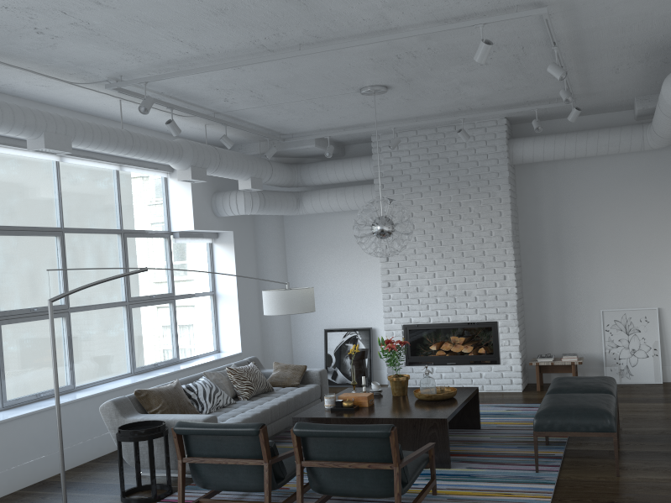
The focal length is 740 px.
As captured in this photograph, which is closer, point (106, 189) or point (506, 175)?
point (506, 175)

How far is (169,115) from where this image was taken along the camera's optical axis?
7449 mm

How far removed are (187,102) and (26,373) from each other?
55.3 feet

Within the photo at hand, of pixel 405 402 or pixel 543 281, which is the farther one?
pixel 543 281

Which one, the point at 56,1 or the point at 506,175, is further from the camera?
the point at 506,175

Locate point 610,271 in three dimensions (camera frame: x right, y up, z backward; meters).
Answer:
(3.30, -0.24, -8.84)

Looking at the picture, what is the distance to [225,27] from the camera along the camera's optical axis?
16.0 ft

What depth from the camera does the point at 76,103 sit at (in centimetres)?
672

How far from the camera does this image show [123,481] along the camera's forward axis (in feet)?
18.0

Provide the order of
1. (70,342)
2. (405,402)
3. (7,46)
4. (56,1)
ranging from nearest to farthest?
(56,1), (7,46), (405,402), (70,342)

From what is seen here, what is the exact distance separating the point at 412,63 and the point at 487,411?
12.1 feet

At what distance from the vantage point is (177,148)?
7.29 metres

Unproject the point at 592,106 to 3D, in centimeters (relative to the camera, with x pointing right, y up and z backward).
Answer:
(289, 163, -837)

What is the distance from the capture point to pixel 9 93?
245 inches

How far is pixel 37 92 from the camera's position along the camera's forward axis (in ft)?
20.5

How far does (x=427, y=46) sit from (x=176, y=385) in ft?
11.5

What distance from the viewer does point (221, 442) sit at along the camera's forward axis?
4.74 m

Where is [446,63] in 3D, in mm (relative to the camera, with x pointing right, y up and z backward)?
(908, 1538, -6128)

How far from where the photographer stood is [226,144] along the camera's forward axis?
7.63 metres

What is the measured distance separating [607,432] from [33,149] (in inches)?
185

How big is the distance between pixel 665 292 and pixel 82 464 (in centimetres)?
660

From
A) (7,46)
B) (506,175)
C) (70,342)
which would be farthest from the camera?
(506,175)

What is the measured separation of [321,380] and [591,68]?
403 centimetres
